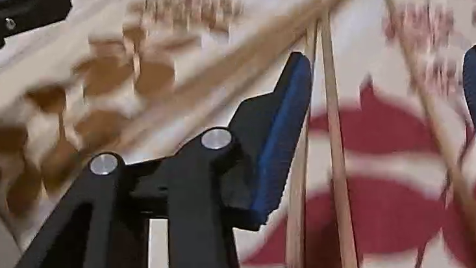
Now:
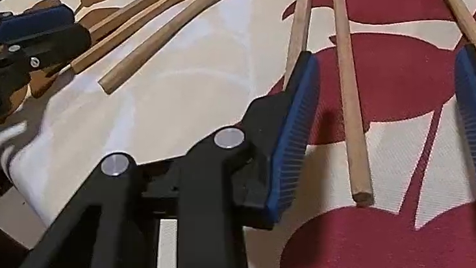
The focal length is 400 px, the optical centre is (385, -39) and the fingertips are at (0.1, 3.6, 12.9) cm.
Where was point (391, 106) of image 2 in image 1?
[382, 240]
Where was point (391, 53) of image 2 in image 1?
[382, 191]
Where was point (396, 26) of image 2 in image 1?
[387, 161]
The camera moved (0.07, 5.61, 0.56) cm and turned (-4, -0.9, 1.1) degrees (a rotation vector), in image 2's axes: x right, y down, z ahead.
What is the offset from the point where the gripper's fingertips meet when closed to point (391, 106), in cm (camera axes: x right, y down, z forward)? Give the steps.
Match in image 1: (382, 240)
Lens distortion: too large to triangulate
Estimated depth ≈ 13.7 cm
Right of the camera ≈ 0.2 cm
Down from the camera ≈ 5.2 cm
From the fingertips = (right, down, depth) − fingertips = (0.2, 5.2, 13.7) − (0.1, 3.6, 12.9) = (0.1, 1.6, 0.8) cm
Would the fingertips close on that exact spot? maybe
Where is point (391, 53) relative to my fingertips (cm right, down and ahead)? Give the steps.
Match in image 1: (382, 191)
Lens distortion: too large to triangulate
Estimated depth ≈ 16.1 cm
Right of the camera = (x − centre x) × depth / focal length = (391 − 385) × 16.1 / 400 = 0.2 cm
Down from the camera = (y − centre y) × depth / focal length = (53 − (-39)) × 16.1 / 400 = 3.7 cm
From the fingertips = (right, down, depth) − fingertips = (0.2, 3.7, 16.1) − (0.1, 3.6, 12.9) = (0.1, 0.1, 3.2) cm
Would the fingertips close on that exact spot? no
